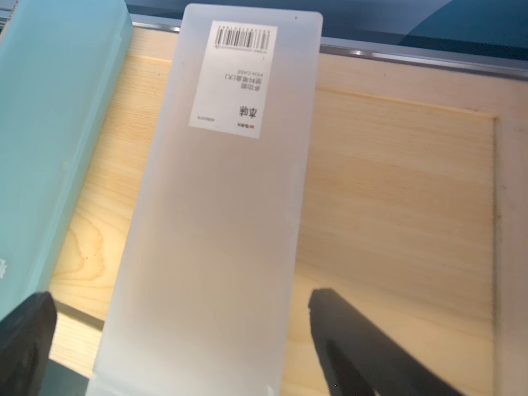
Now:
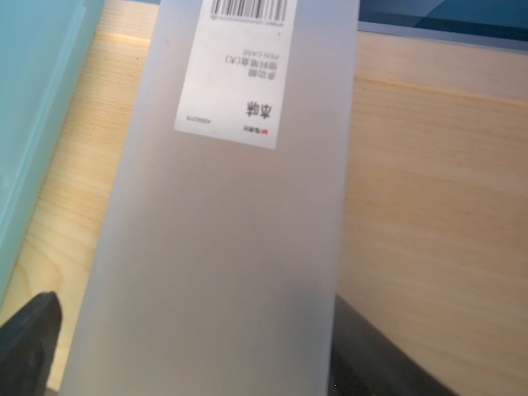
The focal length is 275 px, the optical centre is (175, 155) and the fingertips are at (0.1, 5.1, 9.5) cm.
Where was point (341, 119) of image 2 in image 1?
[305, 118]
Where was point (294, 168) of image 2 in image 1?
[270, 152]
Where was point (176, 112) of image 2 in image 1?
[190, 114]
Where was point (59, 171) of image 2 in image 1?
[100, 160]
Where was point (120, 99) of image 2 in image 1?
[145, 105]
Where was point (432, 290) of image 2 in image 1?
[376, 244]
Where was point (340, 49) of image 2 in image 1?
[306, 70]
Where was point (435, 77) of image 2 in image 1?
[385, 88]
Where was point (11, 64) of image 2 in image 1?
[66, 81]
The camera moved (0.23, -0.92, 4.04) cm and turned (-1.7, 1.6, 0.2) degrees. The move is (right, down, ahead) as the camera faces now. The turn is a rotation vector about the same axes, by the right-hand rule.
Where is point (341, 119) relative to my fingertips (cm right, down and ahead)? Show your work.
In image 1: (305, 118)
Lens distortion: small
Corrected for the turn = (305, 118) rotated by (1.7, -1.6, -0.2) degrees = (296, 110)
Disparity in x = 296 - 341 = -45 px
Pixels from centre = 296 - 175 = 121 px
Depth = (focal length * move right - pixels from centre * move ahead) / disparity = (275 * 0.23 - 121 * 4.04) / (-45) = (63.25 - 488.84) / (-45) = -425.59 / (-45) = 9.5 cm
Right of the camera = (x - centre x) * depth / focal length = (341 - 175) * 9.5 / 275 = 5.7 cm
Down from the camera = (y - centre y) * depth / focal length = (119 - 155) * 9.5 / 275 = -1.2 cm
Offset = (right, down, depth) - fingertips = (5.7, -1.2, 9.5) - (0.1, 5.1, 9.5) = (5.6, -6.3, 0.0) cm
Would the fingertips close on that exact spot? no
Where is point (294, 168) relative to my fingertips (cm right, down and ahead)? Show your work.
In image 1: (270, 152)
Lens distortion: small
Corrected for the turn = (270, 152) rotated by (1.7, -1.6, -0.2) degrees = (262, 144)
Disparity in x = 262 - 294 = -32 px
Pixels from centre = 262 - 175 = 87 px
Depth = (focal length * move right - pixels from centre * move ahead) / disparity = (275 * 0.23 - 87 * 4.04) / (-32) = (63.25 - 351.48) / (-32) = -288.23 / (-32) = 9.0 cm
Right of the camera = (x - centre x) * depth / focal length = (294 - 175) * 9.0 / 275 = 3.9 cm
Down from the camera = (y - centre y) * depth / focal length = (168 - 155) * 9.0 / 275 = 0.4 cm
Offset = (right, down, depth) - fingertips = (3.9, 0.4, 9.0) - (0.1, 5.1, 9.5) = (3.8, -4.7, -0.5) cm
Would the fingertips close on that exact spot? no
